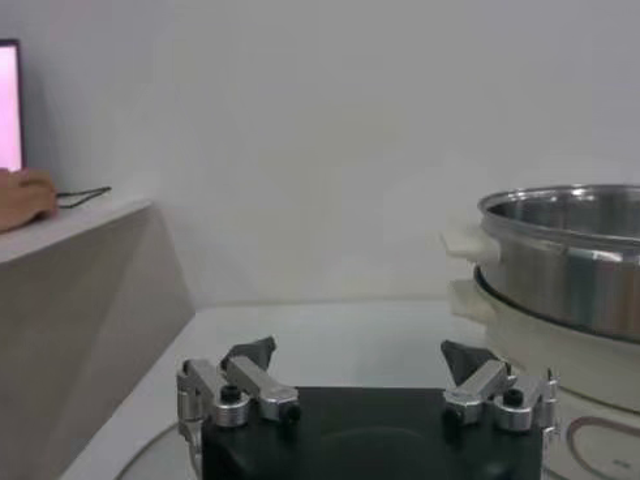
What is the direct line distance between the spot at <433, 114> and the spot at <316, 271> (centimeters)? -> 33.1
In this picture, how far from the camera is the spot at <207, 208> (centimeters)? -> 75.1
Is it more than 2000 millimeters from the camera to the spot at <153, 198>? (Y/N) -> N
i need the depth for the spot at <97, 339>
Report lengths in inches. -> 32.7
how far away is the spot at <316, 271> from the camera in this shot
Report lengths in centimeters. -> 76.4
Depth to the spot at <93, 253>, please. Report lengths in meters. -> 0.786
